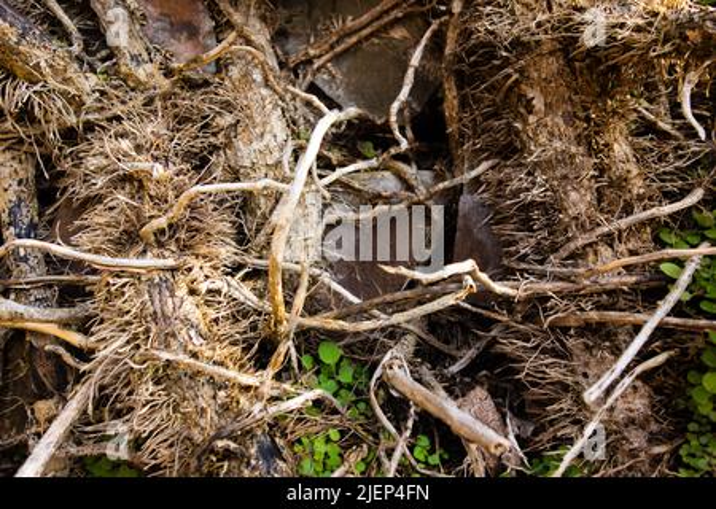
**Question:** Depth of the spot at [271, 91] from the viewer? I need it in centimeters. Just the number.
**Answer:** 77.5

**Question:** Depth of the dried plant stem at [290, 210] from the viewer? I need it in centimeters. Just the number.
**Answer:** 62.0

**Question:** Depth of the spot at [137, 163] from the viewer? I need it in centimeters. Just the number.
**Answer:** 69.2

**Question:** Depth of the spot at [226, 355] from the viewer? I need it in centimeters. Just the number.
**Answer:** 66.5

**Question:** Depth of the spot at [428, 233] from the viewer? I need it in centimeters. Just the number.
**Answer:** 77.7

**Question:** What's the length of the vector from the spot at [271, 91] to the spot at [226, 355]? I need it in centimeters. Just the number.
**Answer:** 23.8

